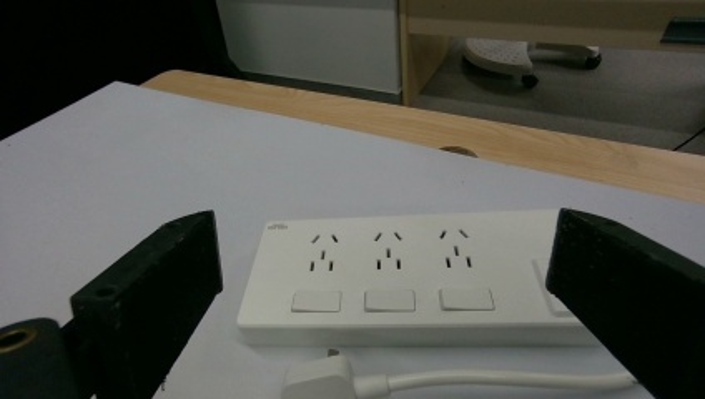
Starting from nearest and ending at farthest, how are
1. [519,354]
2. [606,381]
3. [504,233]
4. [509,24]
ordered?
[606,381] → [519,354] → [504,233] → [509,24]

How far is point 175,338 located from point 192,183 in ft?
1.03

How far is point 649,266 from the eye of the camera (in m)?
0.07

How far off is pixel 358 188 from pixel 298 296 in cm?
13.0

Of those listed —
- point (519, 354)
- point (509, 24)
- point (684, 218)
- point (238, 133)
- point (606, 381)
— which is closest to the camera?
point (606, 381)

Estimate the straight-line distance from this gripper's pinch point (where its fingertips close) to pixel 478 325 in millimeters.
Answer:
120

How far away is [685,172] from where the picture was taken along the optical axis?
1.043 ft

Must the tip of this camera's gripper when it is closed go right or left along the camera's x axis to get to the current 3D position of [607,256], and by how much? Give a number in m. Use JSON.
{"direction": "right", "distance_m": 0.046}

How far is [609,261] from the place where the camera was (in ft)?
0.25

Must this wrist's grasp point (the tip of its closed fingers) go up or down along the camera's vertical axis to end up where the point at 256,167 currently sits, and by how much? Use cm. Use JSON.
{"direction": "up", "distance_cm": 4.2}

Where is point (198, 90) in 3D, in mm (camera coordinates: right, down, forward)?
(-240, -173, 566)

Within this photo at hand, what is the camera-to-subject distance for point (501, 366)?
202mm

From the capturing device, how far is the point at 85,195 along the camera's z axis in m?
0.37

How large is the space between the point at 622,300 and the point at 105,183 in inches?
17.28

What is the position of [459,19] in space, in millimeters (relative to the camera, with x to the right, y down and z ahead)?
(394, -657, 1300)

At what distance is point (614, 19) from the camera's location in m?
1.09

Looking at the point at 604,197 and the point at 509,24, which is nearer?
the point at 604,197

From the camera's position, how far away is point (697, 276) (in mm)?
61

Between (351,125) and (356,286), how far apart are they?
10.30 inches

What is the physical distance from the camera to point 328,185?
33.2cm

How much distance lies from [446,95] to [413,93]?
6.35 inches

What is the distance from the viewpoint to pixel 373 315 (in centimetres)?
20.8

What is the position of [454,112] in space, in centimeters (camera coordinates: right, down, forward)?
(44.8, -38.1, 155.4)

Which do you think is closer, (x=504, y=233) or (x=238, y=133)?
(x=504, y=233)

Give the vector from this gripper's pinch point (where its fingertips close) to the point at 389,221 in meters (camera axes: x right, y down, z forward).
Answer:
(0.019, 0.007, 0.146)

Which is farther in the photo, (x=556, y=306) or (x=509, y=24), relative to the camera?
(x=509, y=24)

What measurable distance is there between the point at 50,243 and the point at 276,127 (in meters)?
0.24
